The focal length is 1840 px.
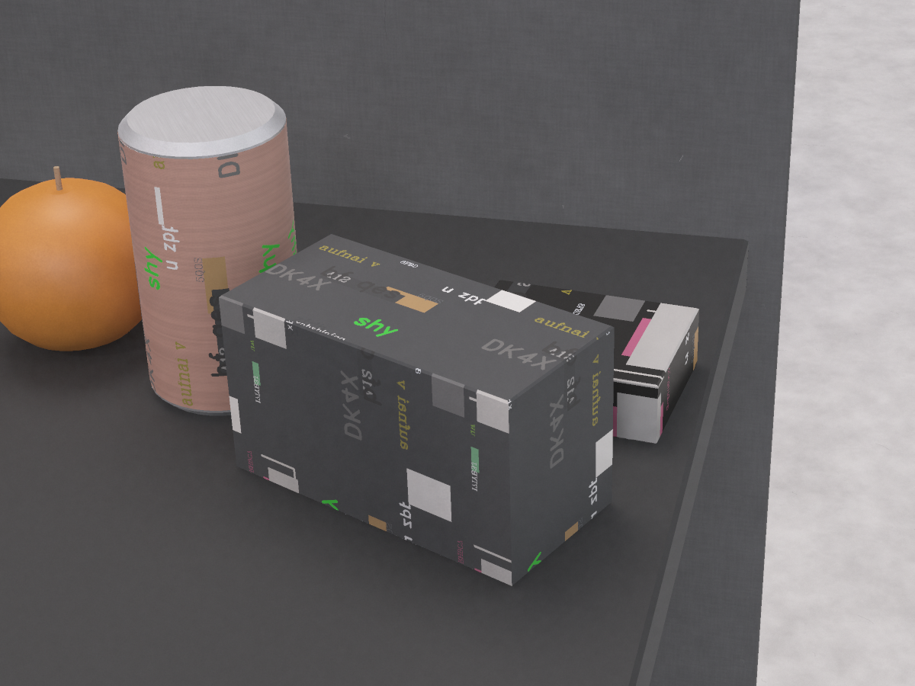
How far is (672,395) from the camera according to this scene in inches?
29.39

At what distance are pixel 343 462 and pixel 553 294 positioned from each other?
0.482 feet

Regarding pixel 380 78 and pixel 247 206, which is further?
pixel 380 78

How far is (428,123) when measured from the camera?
3.283ft

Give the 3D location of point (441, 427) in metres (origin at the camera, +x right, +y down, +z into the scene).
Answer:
(-0.005, 0.030, 0.641)

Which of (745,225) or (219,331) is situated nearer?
(219,331)

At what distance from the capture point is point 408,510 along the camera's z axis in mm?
671

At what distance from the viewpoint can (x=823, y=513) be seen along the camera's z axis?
2037 millimetres

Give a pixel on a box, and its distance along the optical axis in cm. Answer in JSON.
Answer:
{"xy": [422, 402], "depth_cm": 64.2}

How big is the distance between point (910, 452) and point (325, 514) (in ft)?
5.097

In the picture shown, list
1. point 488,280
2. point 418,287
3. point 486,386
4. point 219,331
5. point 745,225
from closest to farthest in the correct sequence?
point 486,386 < point 418,287 < point 219,331 < point 488,280 < point 745,225

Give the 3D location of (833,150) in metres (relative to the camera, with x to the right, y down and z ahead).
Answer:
(0.590, -0.302, 2.890)

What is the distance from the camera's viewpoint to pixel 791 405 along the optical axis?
2236mm

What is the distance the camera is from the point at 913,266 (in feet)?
8.338

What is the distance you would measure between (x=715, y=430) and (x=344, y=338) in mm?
440

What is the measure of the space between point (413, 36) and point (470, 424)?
15.62 inches

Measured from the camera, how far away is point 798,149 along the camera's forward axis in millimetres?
2899

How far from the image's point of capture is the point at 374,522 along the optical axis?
0.686 meters
